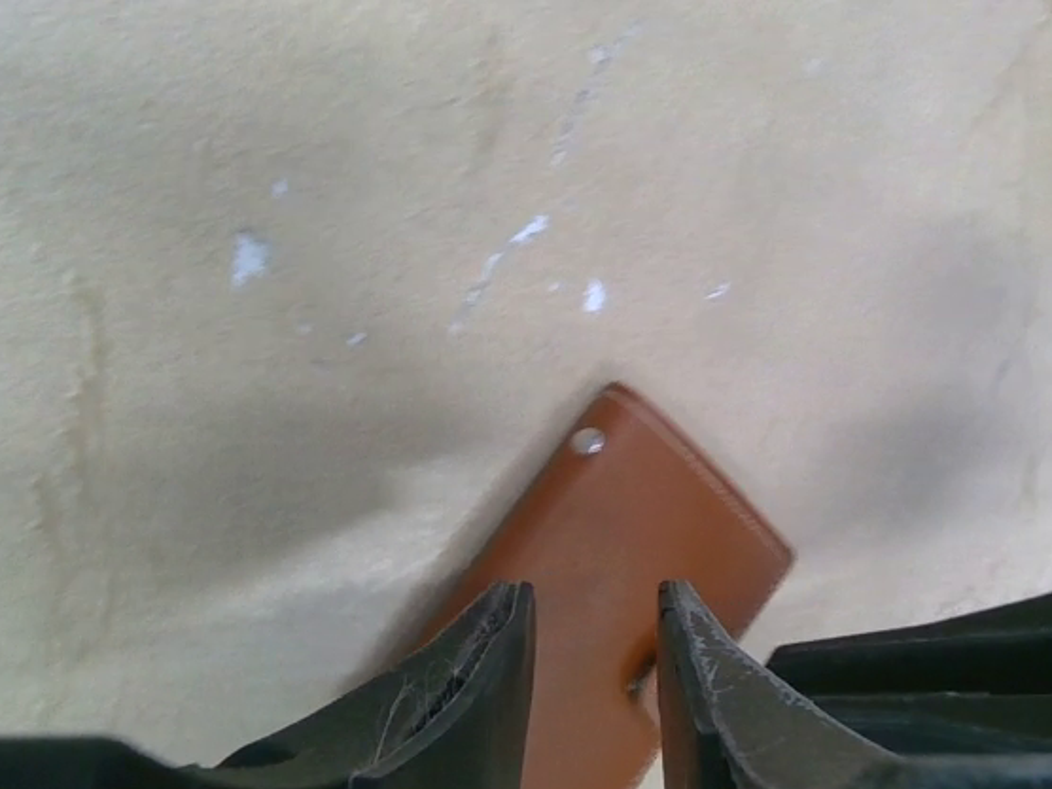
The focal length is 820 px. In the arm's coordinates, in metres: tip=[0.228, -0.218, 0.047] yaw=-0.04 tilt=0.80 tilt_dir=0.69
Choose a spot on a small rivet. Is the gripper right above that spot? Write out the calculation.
Small rivet: at (587, 439)
Spot straight below the gripper: (486, 525)
Offset right in the picture: about 0.024 m
Offset up in the picture: about 0.017 m
Picture right, in the arm's axes = (cos(yaw), sin(yaw)) = (cos(-0.04), sin(-0.04)) = (0.999, -0.040)
Picture up, in the arm's axes = (-sin(yaw), cos(yaw)) = (0.040, 0.999)
Move = offset right * picture right + offset up * picture up = 0.024 * (0.999, -0.040) + 0.017 * (0.040, 0.999) = (0.025, 0.016) m
Goal = tip + move = (0.228, -0.218) + (0.025, 0.016) = (0.253, -0.202) m
Distance to move = sqrt(0.025^2 + 0.016^2) = 0.030 m
Lined up (within 0.02 m)? 0.030 >= 0.02, so no
